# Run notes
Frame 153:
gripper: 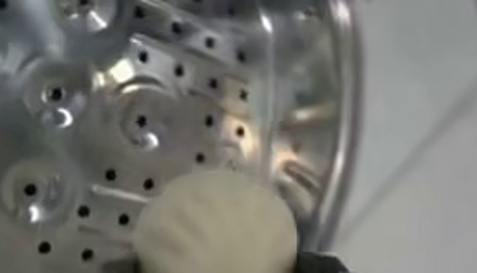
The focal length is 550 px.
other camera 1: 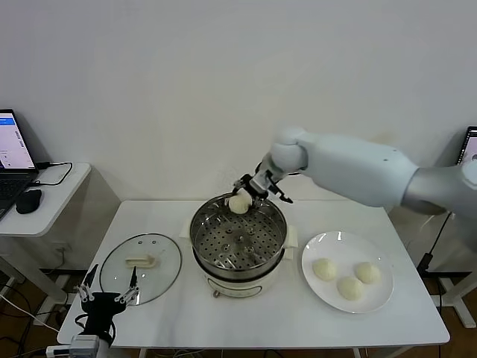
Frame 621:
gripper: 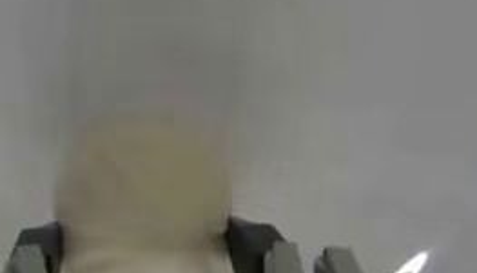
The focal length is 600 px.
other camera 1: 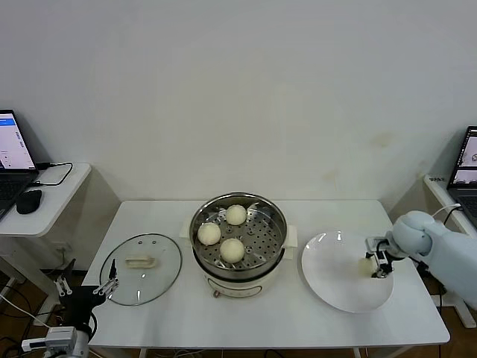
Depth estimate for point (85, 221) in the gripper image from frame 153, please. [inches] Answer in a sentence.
The camera is separated from point (85, 221) in the gripper image from frame 153 by 11.6 inches.
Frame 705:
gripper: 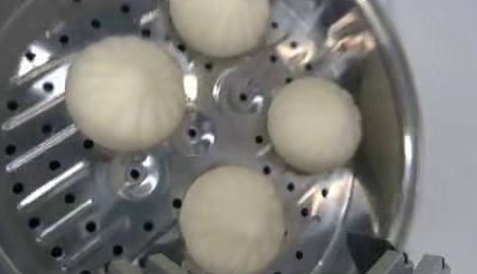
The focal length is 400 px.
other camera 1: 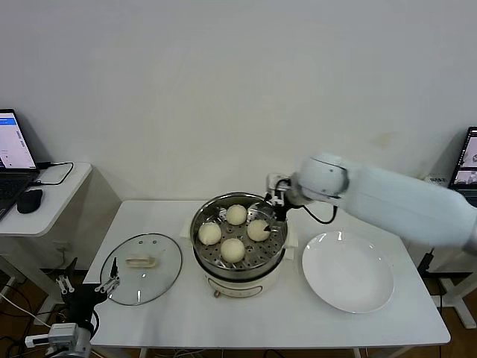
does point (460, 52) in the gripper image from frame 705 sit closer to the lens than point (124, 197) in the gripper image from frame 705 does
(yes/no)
no
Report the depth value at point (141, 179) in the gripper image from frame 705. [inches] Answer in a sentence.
Point (141, 179) in the gripper image from frame 705 lies at roughly 11.0 inches from the camera.
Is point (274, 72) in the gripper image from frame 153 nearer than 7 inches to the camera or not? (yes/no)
no
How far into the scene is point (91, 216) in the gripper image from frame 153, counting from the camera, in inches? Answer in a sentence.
The range from the camera to point (91, 216) in the gripper image from frame 153 is 11.6 inches.
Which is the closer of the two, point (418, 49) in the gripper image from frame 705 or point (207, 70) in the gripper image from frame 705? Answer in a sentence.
Comparing point (418, 49) in the gripper image from frame 705 and point (207, 70) in the gripper image from frame 705, the smaller distance from the camera belongs to point (207, 70) in the gripper image from frame 705.
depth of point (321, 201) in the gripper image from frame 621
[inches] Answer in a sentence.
The depth of point (321, 201) in the gripper image from frame 621 is 11.8 inches.
